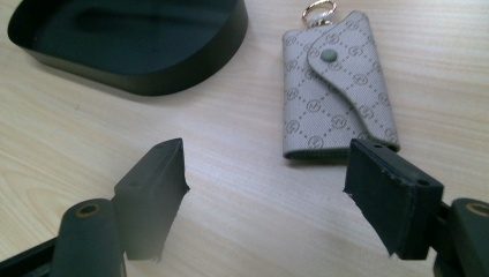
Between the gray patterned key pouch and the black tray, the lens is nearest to the gray patterned key pouch.
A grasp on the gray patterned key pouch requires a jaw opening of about 2.3 inches.
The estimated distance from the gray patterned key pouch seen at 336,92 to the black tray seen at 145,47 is 7.6 inches.
